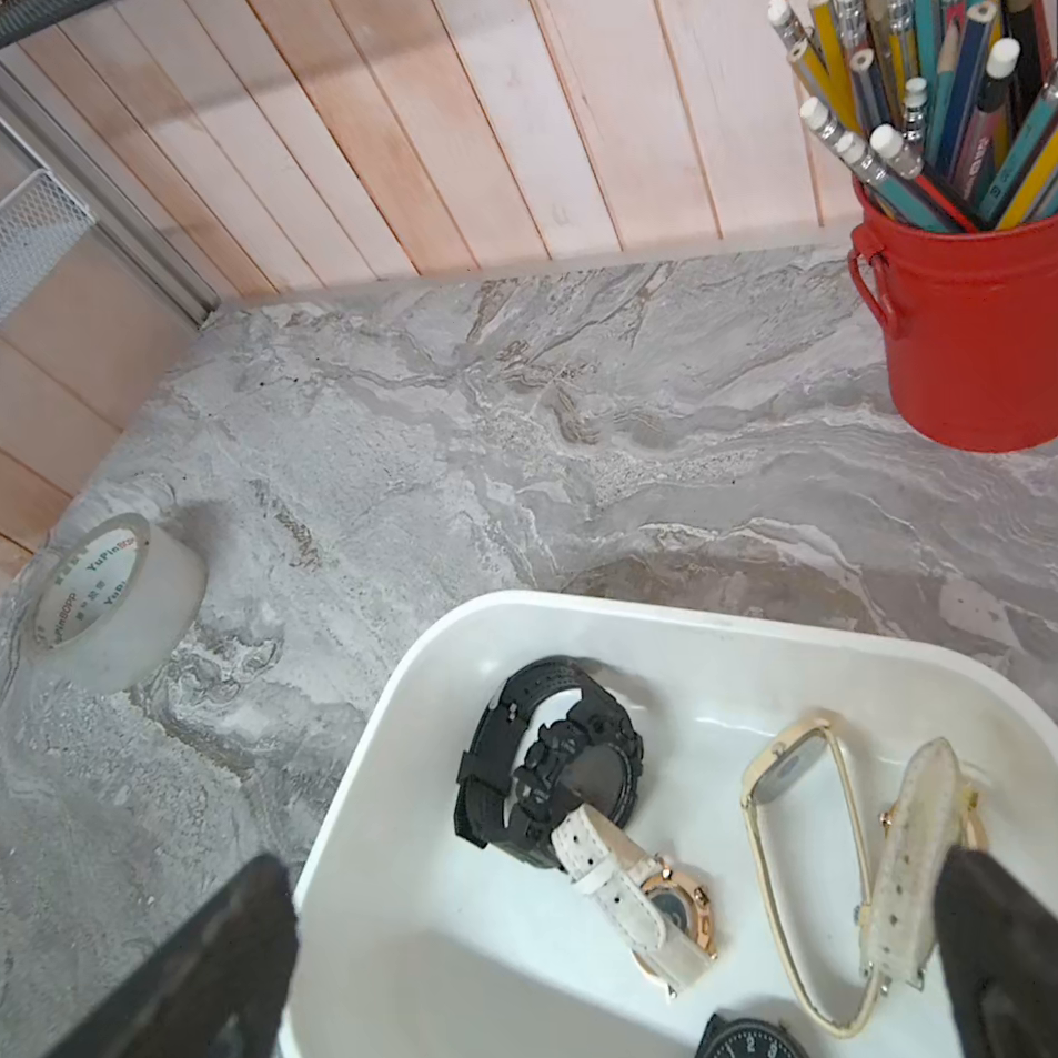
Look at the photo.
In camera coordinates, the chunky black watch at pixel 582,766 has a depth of 27.8 centimetres.
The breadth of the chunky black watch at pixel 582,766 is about 7.5 centimetres.
